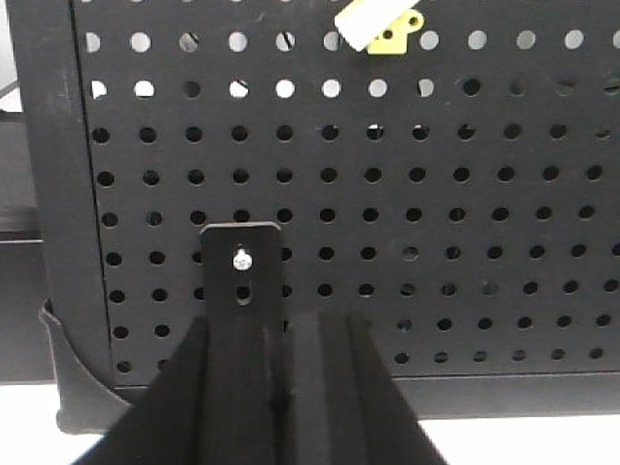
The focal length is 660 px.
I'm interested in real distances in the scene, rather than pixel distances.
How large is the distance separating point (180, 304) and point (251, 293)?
2.8 centimetres

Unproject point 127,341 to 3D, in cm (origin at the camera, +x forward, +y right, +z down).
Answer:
(25.7, -7.1, 4.3)

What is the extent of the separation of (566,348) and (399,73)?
0.439 feet

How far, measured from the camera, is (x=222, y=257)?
24.2 cm

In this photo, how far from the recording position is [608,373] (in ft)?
0.92

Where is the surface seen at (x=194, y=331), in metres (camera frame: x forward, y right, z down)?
(0.104, -0.018, 0.016)

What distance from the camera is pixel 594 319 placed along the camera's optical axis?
0.27 meters

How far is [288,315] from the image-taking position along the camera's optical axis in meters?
0.26

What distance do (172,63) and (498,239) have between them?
0.441ft

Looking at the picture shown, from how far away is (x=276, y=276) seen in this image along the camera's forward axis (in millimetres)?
247

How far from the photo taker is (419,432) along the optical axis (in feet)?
0.27

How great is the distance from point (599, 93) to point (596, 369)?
11.6 cm

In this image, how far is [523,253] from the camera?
253 millimetres

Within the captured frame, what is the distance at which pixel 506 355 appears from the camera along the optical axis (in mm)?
273

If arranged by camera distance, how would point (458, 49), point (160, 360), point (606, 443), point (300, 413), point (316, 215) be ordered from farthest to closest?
point (606, 443)
point (160, 360)
point (316, 215)
point (458, 49)
point (300, 413)

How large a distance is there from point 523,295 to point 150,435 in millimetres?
210

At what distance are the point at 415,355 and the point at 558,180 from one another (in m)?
0.09

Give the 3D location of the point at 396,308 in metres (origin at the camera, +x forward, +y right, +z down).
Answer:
(0.260, 0.034, 0.029)

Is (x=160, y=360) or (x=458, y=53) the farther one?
(x=160, y=360)

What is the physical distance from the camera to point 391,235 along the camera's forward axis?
0.25 m

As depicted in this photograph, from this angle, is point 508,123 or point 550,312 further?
point 550,312

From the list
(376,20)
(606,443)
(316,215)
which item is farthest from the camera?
(606,443)

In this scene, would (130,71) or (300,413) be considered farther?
(130,71)
